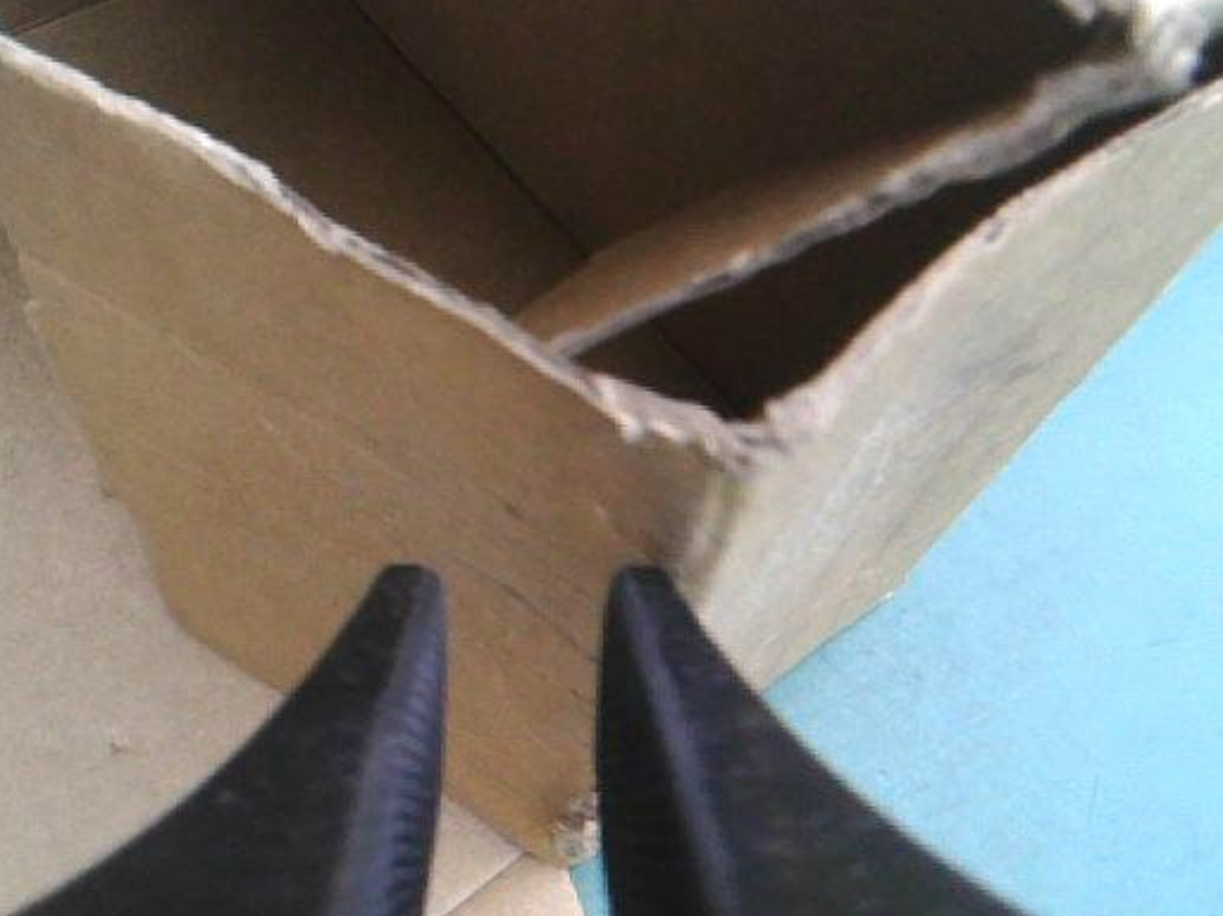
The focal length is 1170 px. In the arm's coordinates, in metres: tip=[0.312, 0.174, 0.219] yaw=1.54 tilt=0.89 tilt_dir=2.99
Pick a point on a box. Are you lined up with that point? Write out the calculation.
Box: pixel (520, 206)
Going straight down, the gripper lands at: (406, 834)
Offset right in the picture ≈ 0.022 m
Offset up in the picture ≈ 0.162 m
Picture right, in the arm's axes = (cos(yaw), sin(yaw)) = (cos(1.54), sin(1.54)) = (0.031, 1.000)
Picture up, in the arm's axes = (-sin(yaw), cos(yaw)) = (-1.000, 0.031)
Move = offset right · picture right + offset up · picture up = 0.022 · (0.031, 1.000) + 0.162 · (-1.000, 0.031) = (-0.161, 0.027) m
Goal = tip + move = (0.312, 0.174) + (-0.161, 0.027) = (0.151, 0.201) m
Length of the move = √((-0.161)² + 0.027²) = 0.163 m
Lined up (within 0.02 m)? 0.163 ≥ 0.02, so no
